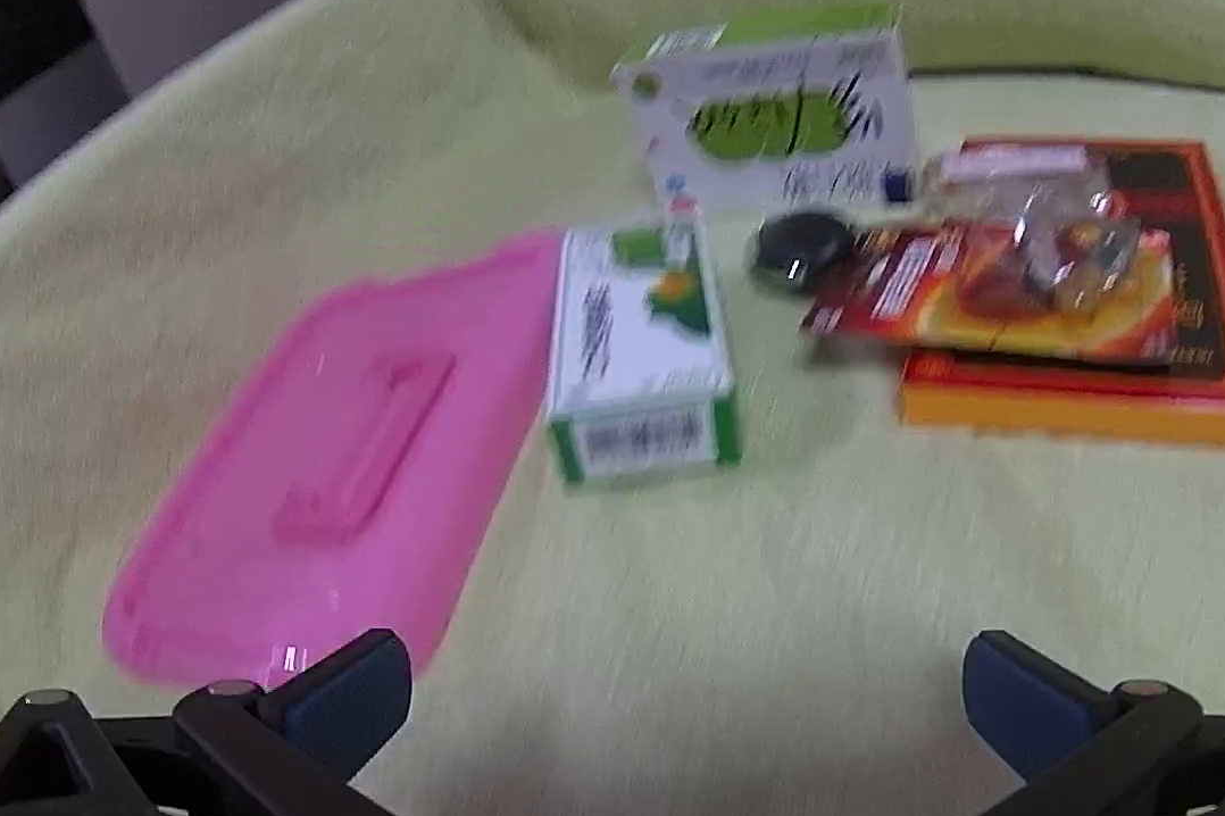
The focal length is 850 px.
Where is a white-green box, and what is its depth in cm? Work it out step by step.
Pixel: (638, 373)
Edge pixels: (550, 358), (724, 340)
Size in the image = √((724 - 550)² + (358 - 340)²) = 175 px
Physical size ≈ 5.6 cm
Depth = focal length × physical size / size in the image = 850 × 5.6 / 175 = 27.2 cm
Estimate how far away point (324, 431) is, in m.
0.341
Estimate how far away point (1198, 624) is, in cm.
17.6
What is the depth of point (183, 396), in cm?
37.0
